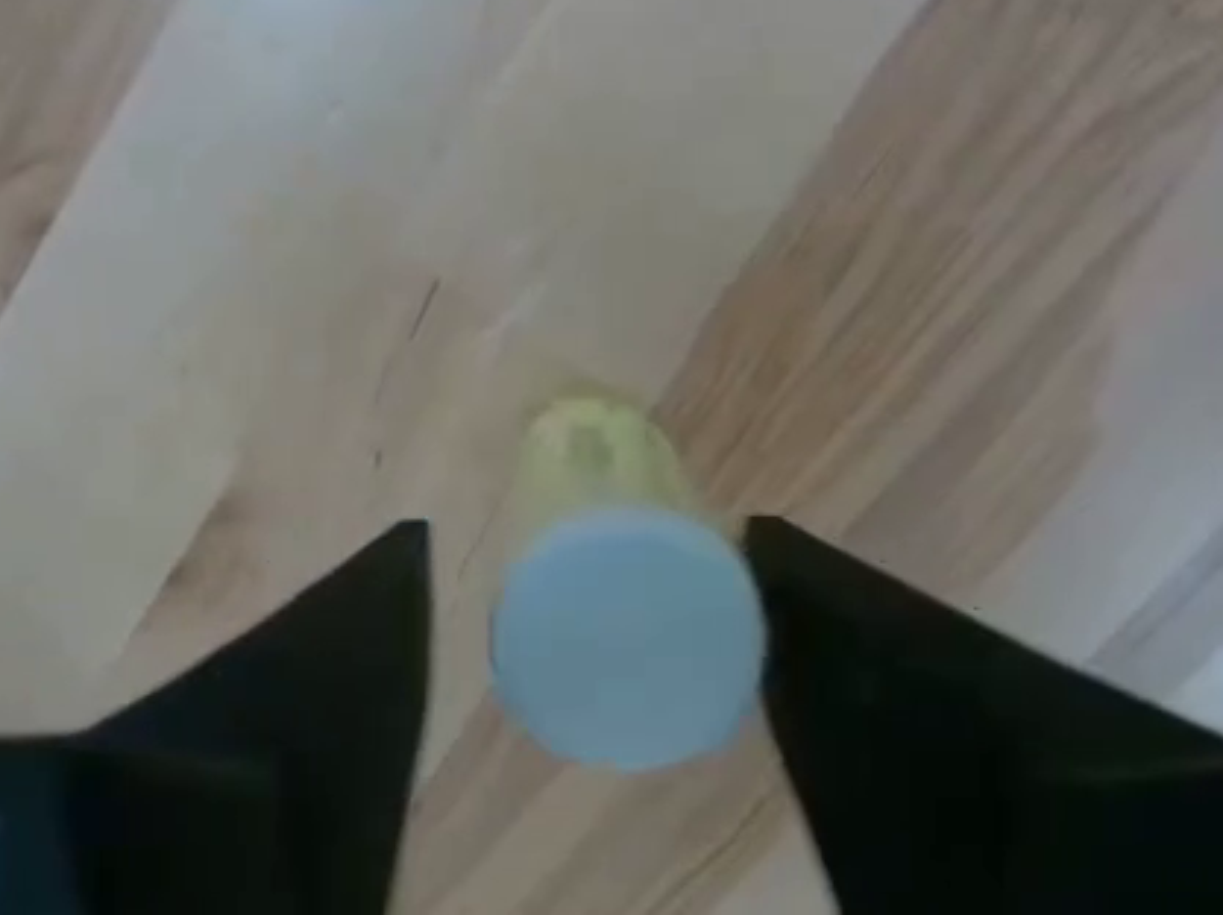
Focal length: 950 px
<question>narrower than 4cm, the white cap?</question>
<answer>yes</answer>
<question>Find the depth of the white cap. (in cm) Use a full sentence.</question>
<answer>The distance between the lens and the white cap is 8.9cm.</answer>
